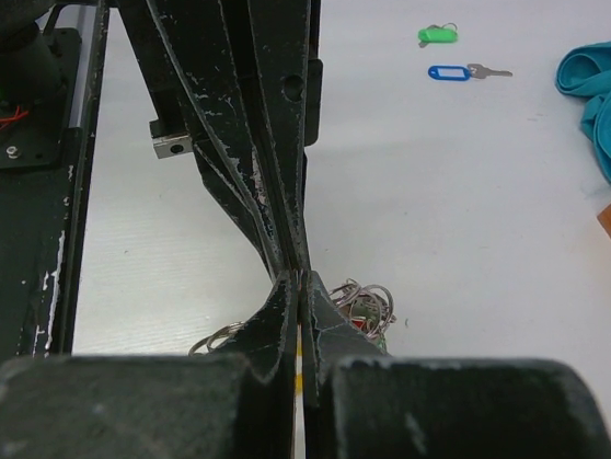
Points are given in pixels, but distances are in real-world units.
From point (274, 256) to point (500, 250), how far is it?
10.53 inches

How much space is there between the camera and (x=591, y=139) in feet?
1.430

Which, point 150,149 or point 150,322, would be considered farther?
point 150,149

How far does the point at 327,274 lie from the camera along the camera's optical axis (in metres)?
0.335

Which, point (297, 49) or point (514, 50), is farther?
point (514, 50)

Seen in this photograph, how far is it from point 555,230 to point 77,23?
1.790 ft

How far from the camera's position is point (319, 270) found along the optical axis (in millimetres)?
337

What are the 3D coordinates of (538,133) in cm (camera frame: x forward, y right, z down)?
(44.0, 24.1, -10.0)

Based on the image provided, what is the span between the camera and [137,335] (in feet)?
0.983

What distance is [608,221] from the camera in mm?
374

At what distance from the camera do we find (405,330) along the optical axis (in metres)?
0.315

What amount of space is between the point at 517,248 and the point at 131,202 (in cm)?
32.9

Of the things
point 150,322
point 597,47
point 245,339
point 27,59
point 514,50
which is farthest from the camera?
point 514,50

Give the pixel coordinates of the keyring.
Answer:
(365, 301)

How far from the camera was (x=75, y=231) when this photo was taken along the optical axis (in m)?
0.340

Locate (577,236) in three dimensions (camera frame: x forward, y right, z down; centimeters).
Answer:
(37.3, 24.0, 0.6)

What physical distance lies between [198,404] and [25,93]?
1.472 feet

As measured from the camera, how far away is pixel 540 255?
359mm
